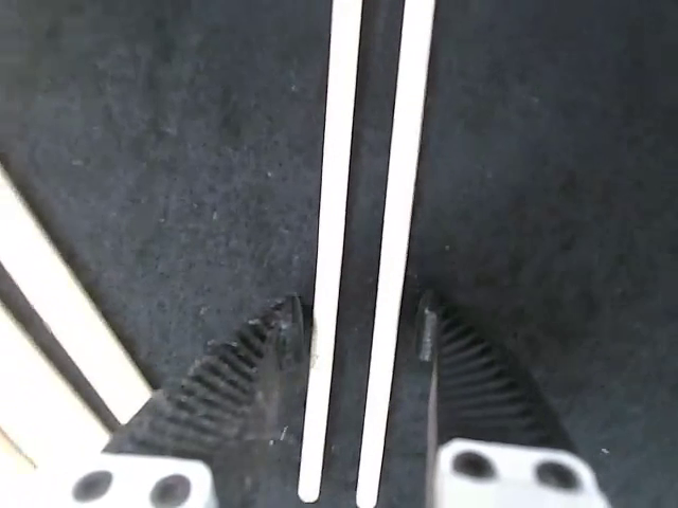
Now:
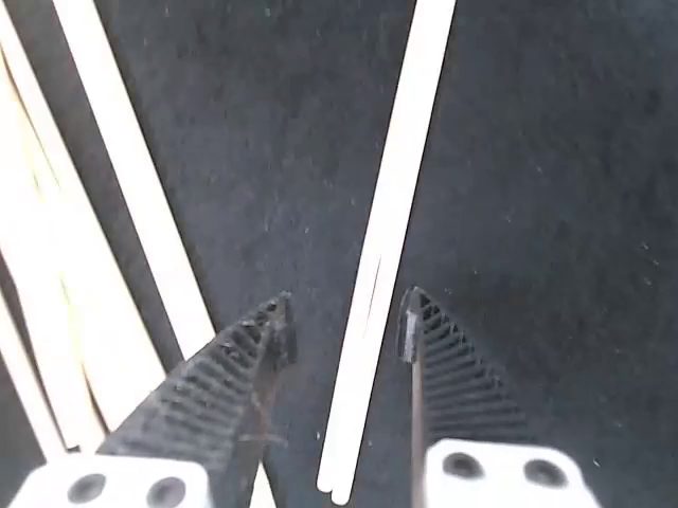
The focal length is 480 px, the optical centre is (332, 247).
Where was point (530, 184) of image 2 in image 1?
[526, 119]
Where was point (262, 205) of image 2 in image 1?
[145, 184]
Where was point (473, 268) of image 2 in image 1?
[444, 242]
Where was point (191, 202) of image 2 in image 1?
[49, 188]
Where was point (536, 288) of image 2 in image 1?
[532, 261]
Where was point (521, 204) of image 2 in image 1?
[512, 150]
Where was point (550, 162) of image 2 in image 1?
[557, 82]
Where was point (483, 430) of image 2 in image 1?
on the gripper
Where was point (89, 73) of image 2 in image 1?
out of view
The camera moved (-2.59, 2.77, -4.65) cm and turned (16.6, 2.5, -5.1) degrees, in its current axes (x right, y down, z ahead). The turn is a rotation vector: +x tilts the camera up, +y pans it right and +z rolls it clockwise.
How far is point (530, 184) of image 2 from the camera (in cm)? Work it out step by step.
In image 1: (526, 119)
Lens distortion: small
With the camera's turn undone = (526, 119) rotated by (-16.6, -2.5, 5.1) degrees = (501, 278)
Disparity in y = 278 - 184 = 94 px
Pixels from centre = 278 - 247 = 31 px
Depth = (focal length * move down - pixels from centre * move ahead) / disparity = (480 * 2.77 - 31 * (-4.65)) / 94 = (1329.6 - (-144.15)) / 94 = 1473.75 / 94 = 15.7 cm
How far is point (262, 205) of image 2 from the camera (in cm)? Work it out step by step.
In image 1: (145, 184)
Lens distortion: small
With the camera's turn undone = (145, 184) rotated by (-16.6, -2.5, 5.1) degrees = (121, 306)
Disparity in x = 121 - 262 = -141 px
Pixels from centre = 121 - 332 = -211 px
Depth = (focal length * move right - pixels from centre * move ahead) / disparity = (480 * (-2.59) - (-211) * (-4.65)) / (-141) = (-1243.2 - 981.15) / (-141) = -2224.35 / (-141) = 15.8 cm
